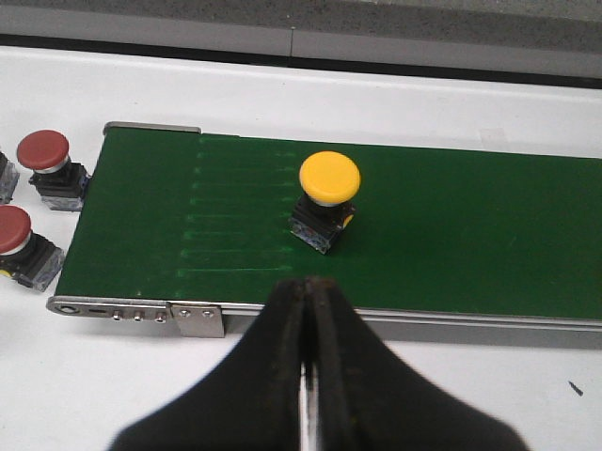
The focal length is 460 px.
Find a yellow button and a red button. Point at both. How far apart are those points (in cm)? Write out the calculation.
Yellow button: at (329, 176), depth ≈ 28.5 cm
Red button: at (42, 149), depth ≈ 35.9 cm
Offset across the image ≈ 21.7 cm
Depth offset = 35.9 - 28.5 = 7.4 cm
Distance = √(offset across the image² + depth offset²) = √(21.7² + 7.4²) = 22.9 cm
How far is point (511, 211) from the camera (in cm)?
37.4
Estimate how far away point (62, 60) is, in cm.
51.2
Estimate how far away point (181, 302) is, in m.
0.312
